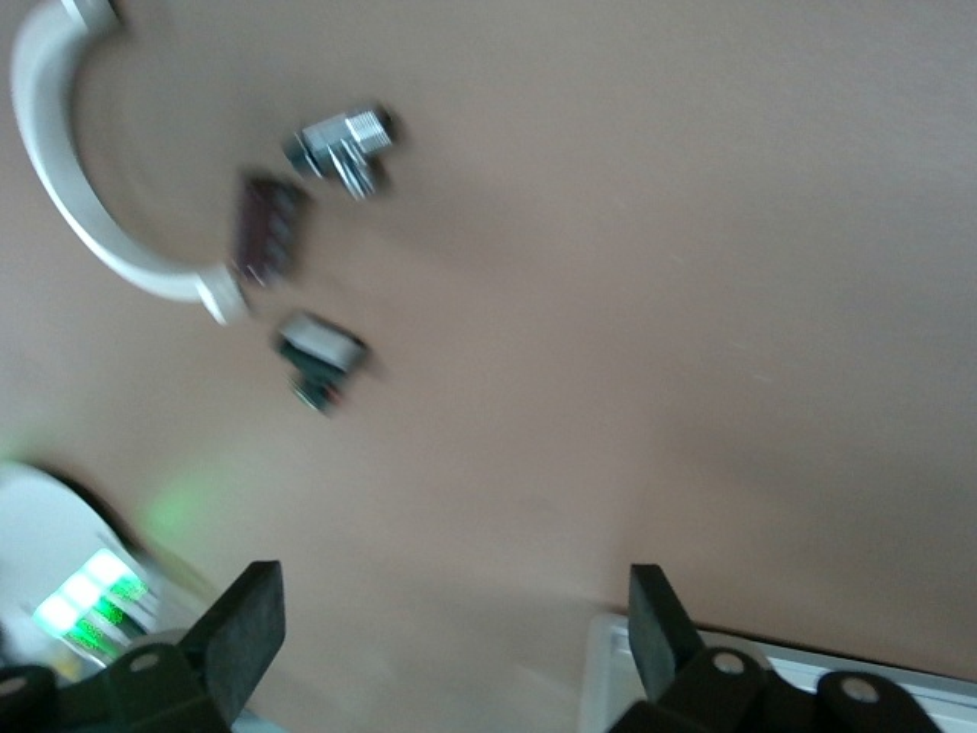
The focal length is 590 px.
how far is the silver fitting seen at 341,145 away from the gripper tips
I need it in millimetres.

Distance is 243mm.

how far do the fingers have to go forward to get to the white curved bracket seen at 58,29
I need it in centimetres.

About 18.3cm.

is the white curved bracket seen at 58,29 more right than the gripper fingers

No.

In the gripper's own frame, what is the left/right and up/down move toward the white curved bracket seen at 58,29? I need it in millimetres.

Move the gripper 230mm to the left and 237mm up.

